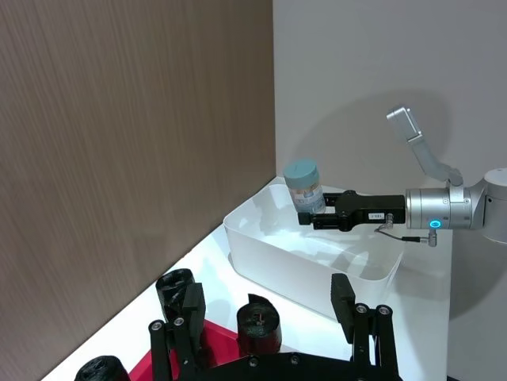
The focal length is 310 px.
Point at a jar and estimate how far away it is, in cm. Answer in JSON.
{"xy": [302, 176], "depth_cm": 43.1}
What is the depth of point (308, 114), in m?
0.861
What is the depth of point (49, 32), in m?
0.372
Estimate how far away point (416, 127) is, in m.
0.375
